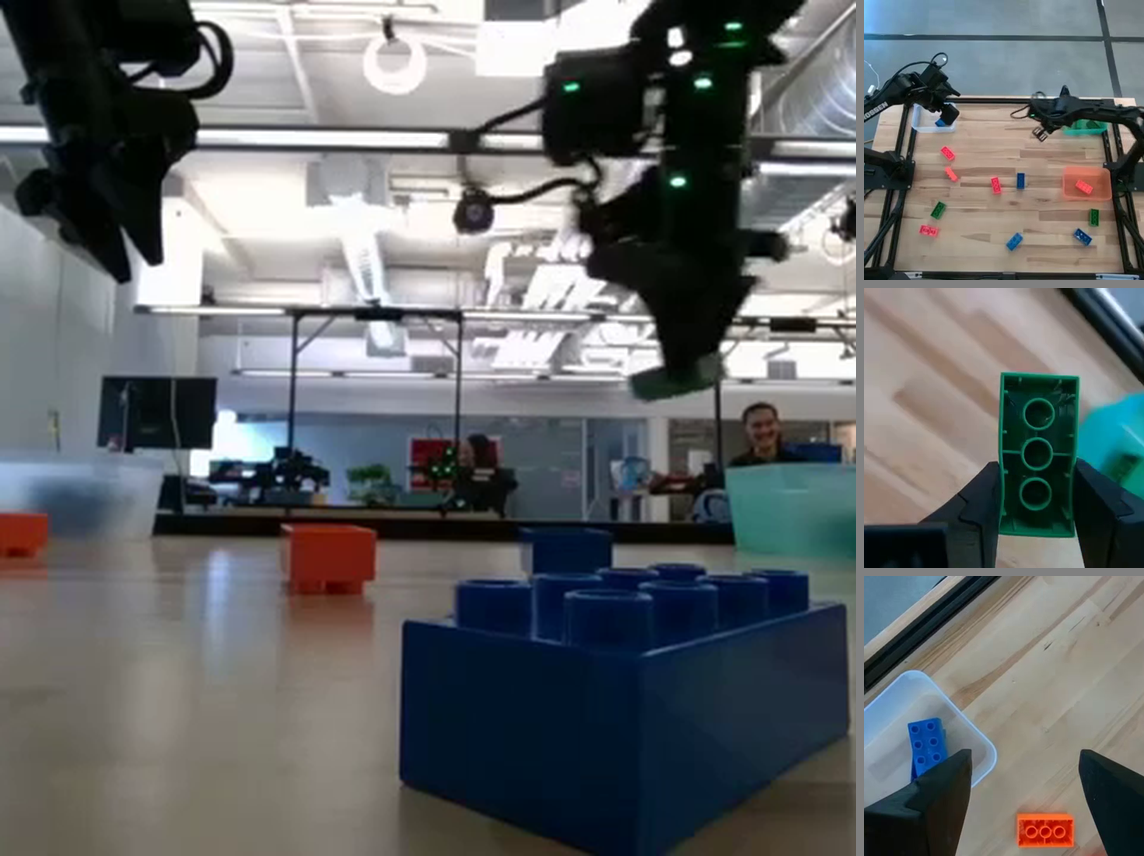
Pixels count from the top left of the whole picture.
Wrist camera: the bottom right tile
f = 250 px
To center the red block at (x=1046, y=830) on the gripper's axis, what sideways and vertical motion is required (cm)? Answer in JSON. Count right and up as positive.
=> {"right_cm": 3.4, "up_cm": -16.5}
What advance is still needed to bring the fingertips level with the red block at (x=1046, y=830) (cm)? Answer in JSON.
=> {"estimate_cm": 13.1}
